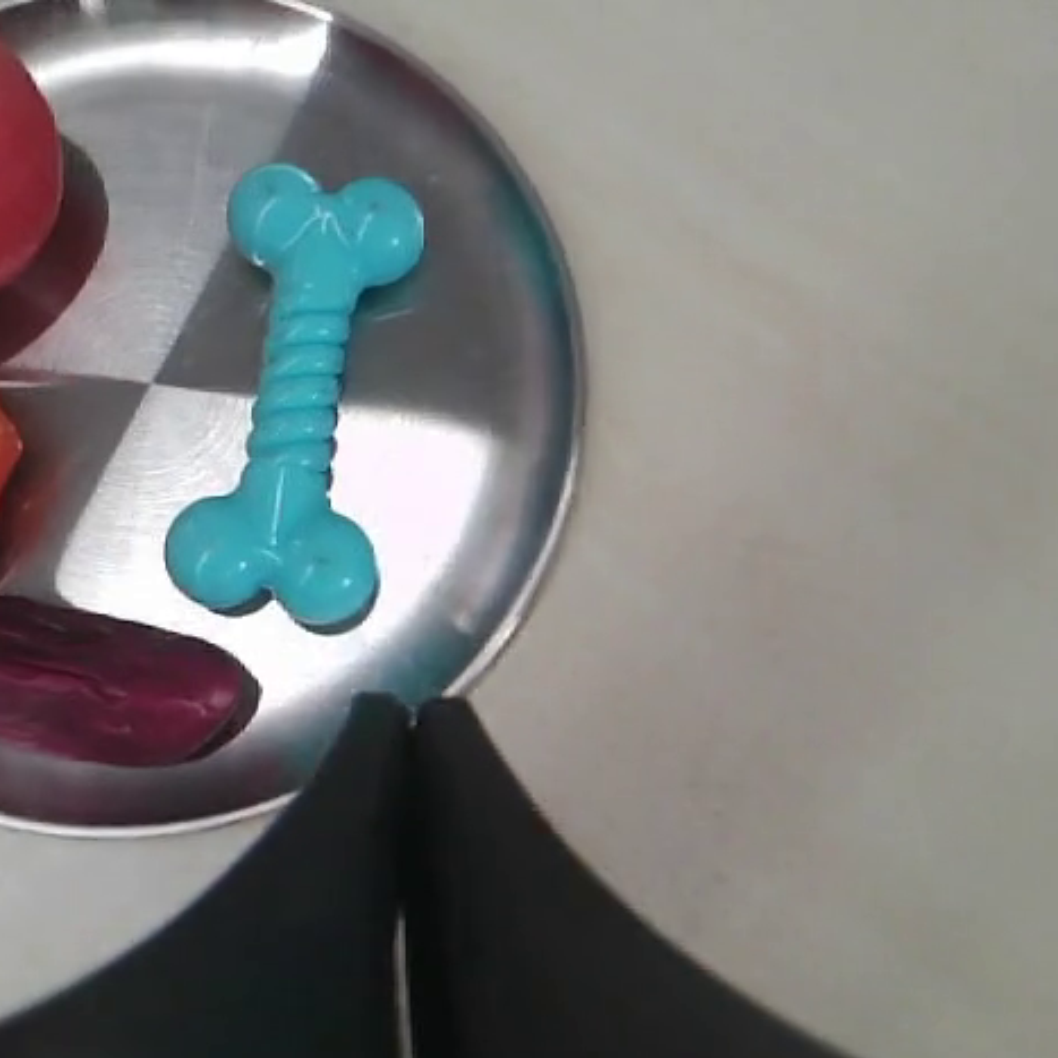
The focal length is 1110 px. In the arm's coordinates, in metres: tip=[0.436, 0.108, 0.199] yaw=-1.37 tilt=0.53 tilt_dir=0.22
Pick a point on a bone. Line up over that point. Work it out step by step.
Bone: at (275, 538)
Where the gripper would land: (386, 737)
Gap right in the picture ≈ -0.031 m
Gap up in the picture ≈ 0.054 m
Picture right, in the arm's axes = (cos(yaw), sin(yaw)) = (cos(-1.37), sin(-1.37)) = (0.199, -0.980)
Picture up, in the arm's axes = (-sin(yaw), cos(yaw)) = (0.980, 0.199)
Move = gap right × picture right + gap up × picture up = -0.031 × (0.199, -0.980) + 0.054 × (0.980, 0.199) = (0.047, 0.041) m
Goal = tip + move = (0.436, 0.108) + (0.047, 0.041) = (0.483, 0.149) m
Distance to move = √(0.047² + 0.041²) = 0.062 m
Lined up to begin with (within 0.02 m)? 0.062 ≥ 0.02, so no
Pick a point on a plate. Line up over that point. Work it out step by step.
Plate: at (123, 345)
Where the gripper would land: (386, 737)
Gap right in the picture ≈ -0.082 m
Gap up in the picture ≈ 0.117 m
Picture right, in the arm's axes = (cos(yaw), sin(yaw)) = (cos(-1.37), sin(-1.37)) = (0.199, -0.980)
Picture up, in the arm's axes = (-sin(yaw), cos(yaw)) = (0.980, 0.199)
Move = gap right × picture right + gap up × picture up = -0.082 × (0.199, -0.980) + 0.117 × (0.980, 0.199) = (0.098, 0.104) m
Goal = tip + move = (0.436, 0.108) + (0.098, 0.104) = (0.534, 0.212) m
Distance to move = √(0.098² + 0.104²) = 0.143 m
Lined up to begin with (within 0.02 m)? 0.143 ≥ 0.02, so no
